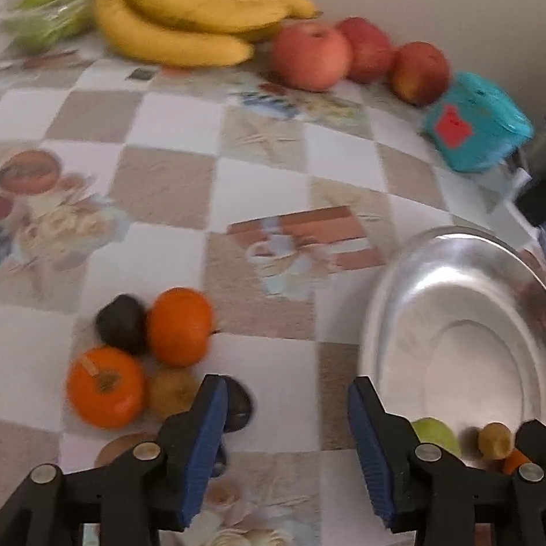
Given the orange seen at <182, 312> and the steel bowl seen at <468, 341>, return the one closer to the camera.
The orange is nearer the lens.
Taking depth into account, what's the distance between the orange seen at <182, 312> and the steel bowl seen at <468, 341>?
About 19.9 cm, straight-line.
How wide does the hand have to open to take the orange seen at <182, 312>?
I'd estimate 2.9 cm.
